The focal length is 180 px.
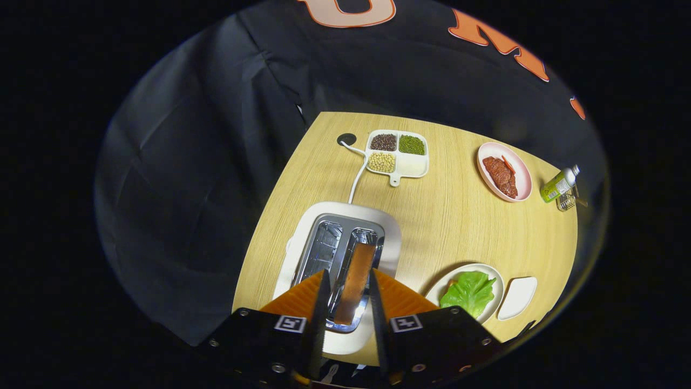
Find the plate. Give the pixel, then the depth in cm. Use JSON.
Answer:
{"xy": [488, 270], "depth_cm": 25.0}

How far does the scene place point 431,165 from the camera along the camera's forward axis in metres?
0.41

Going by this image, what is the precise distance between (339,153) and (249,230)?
605 mm

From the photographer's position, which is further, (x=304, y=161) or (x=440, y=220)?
(x=304, y=161)

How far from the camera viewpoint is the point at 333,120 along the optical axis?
1.816ft

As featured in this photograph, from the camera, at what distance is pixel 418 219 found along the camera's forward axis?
0.35 m

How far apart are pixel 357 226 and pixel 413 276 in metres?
0.20

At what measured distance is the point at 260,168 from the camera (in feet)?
2.60

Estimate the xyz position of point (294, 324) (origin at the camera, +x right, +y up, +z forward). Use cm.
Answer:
(-2.7, -6.6, 6.1)

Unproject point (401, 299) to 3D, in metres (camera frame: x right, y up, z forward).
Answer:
(0.031, -0.069, 0.090)

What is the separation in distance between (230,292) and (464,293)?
89.9 centimetres

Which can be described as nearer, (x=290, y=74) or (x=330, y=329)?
(x=330, y=329)

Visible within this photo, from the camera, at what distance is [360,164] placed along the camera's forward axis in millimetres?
437

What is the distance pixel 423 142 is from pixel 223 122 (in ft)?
2.42

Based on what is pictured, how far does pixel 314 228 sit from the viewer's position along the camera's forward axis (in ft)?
0.65

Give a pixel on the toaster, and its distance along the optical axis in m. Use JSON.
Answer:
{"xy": [339, 254], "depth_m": 0.182}

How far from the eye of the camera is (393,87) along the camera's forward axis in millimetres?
504

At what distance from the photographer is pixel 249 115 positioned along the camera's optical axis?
1.873 feet

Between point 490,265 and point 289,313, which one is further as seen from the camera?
point 490,265
